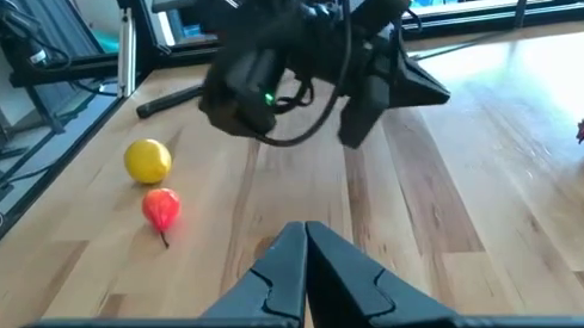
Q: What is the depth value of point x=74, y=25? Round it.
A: 2.87m
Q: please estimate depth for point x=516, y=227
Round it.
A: 0.28m
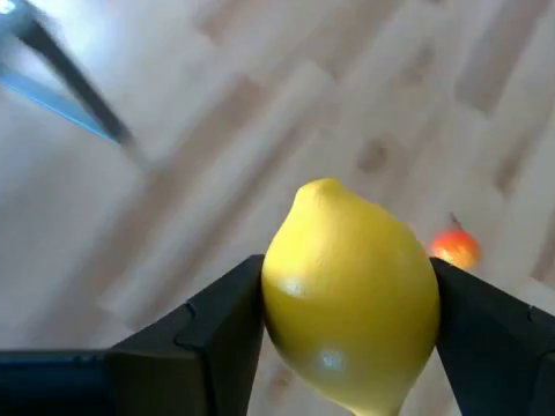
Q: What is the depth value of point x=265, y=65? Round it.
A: 0.36m
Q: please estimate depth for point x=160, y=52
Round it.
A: 0.37m
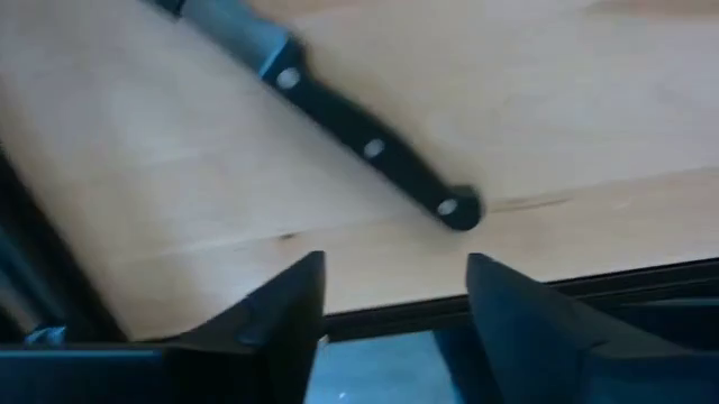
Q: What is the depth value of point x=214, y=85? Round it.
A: 0.14m
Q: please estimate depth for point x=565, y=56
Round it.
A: 0.14m
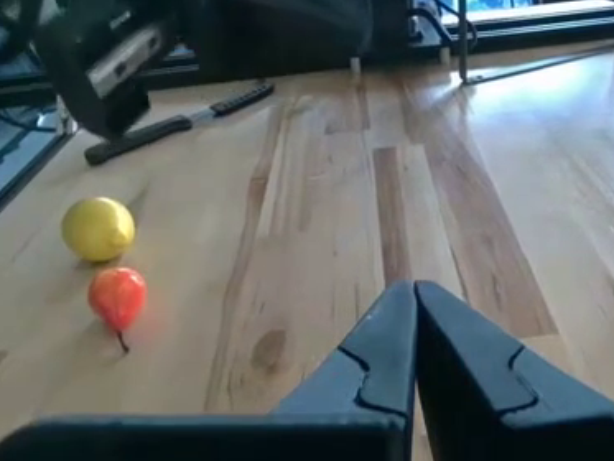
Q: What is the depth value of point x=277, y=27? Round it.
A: 0.24m
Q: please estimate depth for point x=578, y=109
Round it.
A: 0.47m
